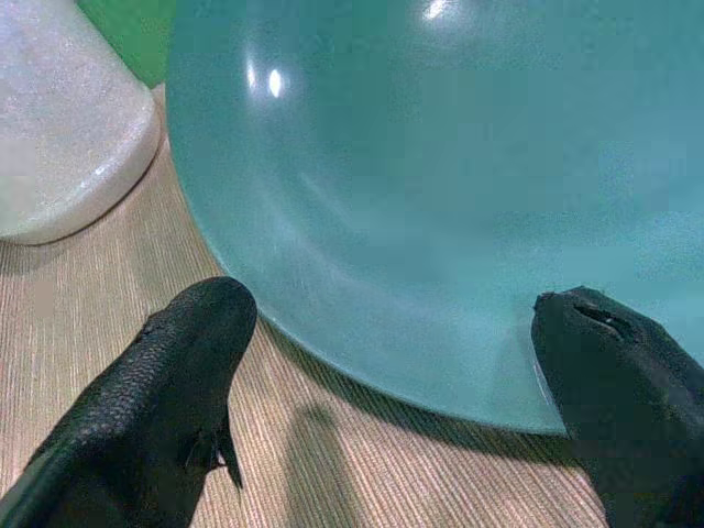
Where along the depth axis is the point at <474, 169>, counting from the camera? I need it in centimeters. No need to be exact. Tell me briefly. Answer: Somewhere near 13 cm.
Which is closer: the woven table cover located at <100, 319>, the point at <547, 253>? Tell me briefly. Answer: Closer: the point at <547, 253>
Given the point at <145, 354> and the point at <406, 349>, return the one farther from the camera. Answer in a sentence. Answer: The point at <406, 349>, it's more distant.
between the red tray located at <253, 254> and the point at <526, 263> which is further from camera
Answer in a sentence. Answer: I can't tell, because I don't see any red tray.
